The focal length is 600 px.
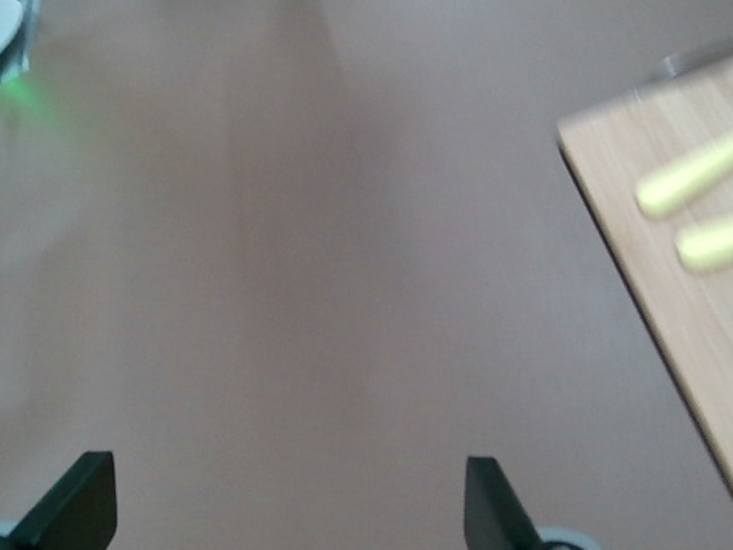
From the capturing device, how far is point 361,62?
0.584m

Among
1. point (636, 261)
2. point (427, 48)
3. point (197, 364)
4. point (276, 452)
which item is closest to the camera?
point (636, 261)

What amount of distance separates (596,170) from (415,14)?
10.09 inches

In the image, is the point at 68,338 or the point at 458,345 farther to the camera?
the point at 68,338

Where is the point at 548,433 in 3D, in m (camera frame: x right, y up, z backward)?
(0.119, -0.104, -0.401)

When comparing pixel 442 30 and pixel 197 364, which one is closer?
pixel 197 364

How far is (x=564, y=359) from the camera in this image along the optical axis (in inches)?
16.37

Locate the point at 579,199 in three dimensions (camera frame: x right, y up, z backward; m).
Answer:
(0.161, 0.057, -0.457)

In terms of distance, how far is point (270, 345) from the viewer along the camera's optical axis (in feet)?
1.613

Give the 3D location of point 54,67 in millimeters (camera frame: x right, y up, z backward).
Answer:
(-416, 278, -760)

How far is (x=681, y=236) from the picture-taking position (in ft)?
1.355

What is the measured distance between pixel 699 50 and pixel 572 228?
0.177 meters

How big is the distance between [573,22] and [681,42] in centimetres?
8.9

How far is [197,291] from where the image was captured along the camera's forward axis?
1.760ft

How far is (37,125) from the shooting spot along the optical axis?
720 mm

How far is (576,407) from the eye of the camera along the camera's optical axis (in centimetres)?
40.2

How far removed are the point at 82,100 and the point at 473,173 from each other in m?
0.505

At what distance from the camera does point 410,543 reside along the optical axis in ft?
1.316

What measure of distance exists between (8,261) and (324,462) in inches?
17.35

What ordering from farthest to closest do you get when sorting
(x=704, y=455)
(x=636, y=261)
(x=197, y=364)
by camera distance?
(x=197, y=364), (x=636, y=261), (x=704, y=455)

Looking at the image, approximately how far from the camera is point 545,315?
431mm

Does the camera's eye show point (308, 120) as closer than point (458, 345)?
No

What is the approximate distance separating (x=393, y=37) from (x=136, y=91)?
314 mm
